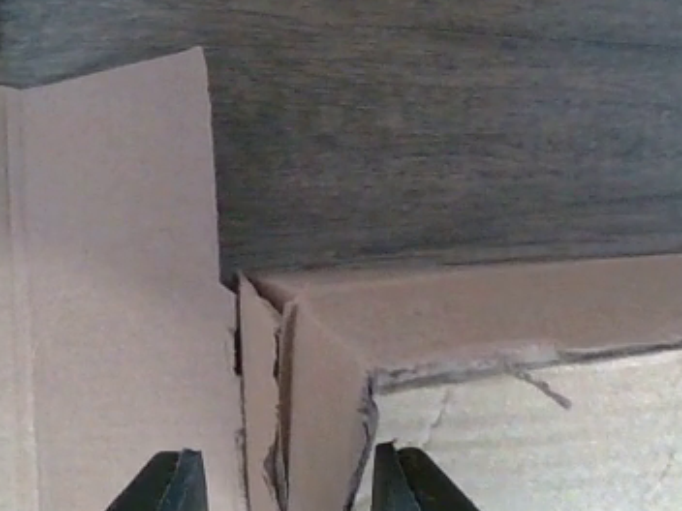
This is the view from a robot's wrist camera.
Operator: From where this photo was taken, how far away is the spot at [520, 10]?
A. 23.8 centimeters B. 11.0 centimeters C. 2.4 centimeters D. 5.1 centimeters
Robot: A
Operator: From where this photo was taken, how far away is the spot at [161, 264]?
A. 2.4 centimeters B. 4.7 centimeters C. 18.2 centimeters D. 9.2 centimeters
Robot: C
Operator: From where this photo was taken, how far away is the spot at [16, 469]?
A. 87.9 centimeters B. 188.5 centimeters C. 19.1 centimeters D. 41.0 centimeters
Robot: C
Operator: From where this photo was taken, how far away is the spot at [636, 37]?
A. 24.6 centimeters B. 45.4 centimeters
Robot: A
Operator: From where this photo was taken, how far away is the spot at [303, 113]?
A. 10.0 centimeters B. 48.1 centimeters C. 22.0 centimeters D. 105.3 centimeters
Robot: C
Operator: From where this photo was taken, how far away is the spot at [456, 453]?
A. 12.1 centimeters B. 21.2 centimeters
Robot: A
